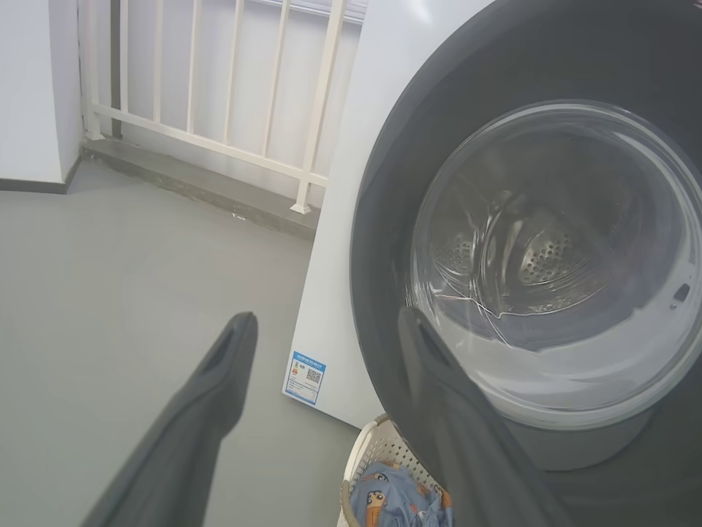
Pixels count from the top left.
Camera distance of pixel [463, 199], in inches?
That's 19.4 inches.

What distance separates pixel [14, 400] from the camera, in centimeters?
Roughly 57.1 centimeters.

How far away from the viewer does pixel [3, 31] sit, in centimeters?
About 98.6 centimeters from the camera.

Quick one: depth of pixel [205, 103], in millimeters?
The camera is 1352 millimeters from pixel [205, 103].

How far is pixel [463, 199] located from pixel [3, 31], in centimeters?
It comes to 145.2 centimeters.

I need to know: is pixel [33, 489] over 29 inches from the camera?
no

